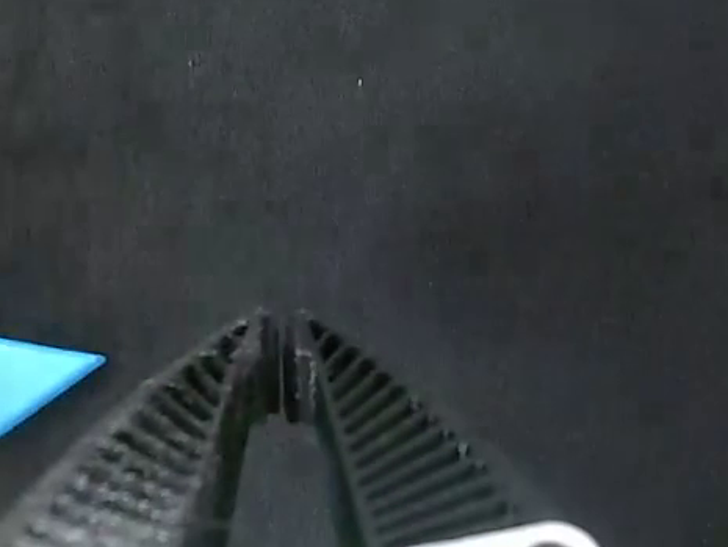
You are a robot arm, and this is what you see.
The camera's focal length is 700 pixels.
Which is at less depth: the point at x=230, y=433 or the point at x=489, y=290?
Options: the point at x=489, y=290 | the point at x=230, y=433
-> the point at x=230, y=433
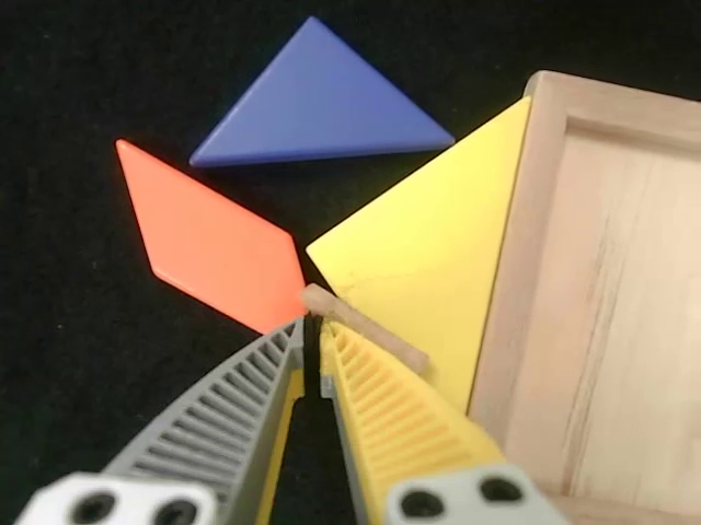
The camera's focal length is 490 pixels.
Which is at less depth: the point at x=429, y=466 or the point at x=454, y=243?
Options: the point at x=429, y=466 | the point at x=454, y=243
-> the point at x=429, y=466
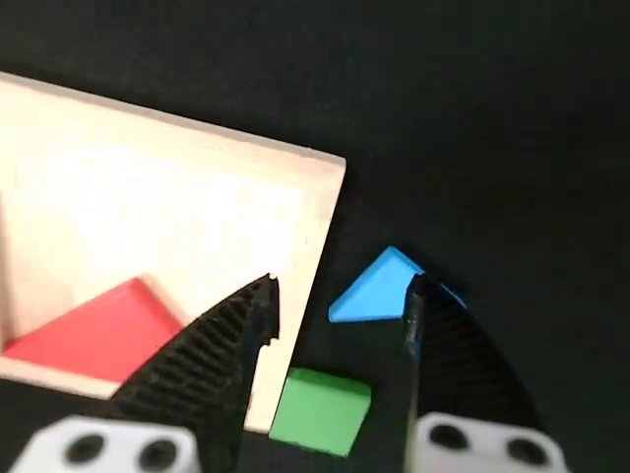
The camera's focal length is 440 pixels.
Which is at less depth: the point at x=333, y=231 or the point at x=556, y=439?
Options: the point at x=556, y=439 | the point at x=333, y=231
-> the point at x=333, y=231
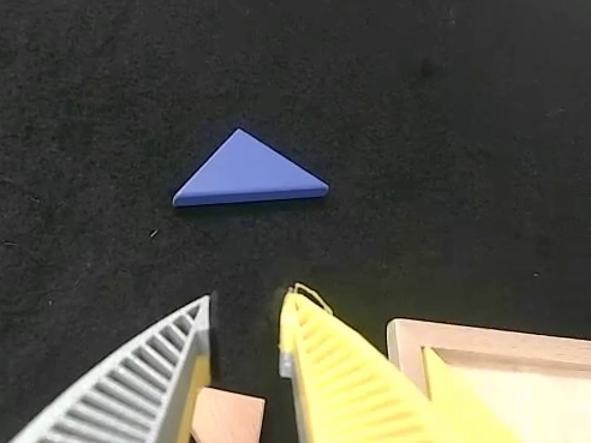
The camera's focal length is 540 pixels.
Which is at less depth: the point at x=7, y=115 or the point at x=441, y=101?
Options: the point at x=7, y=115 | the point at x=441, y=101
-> the point at x=7, y=115
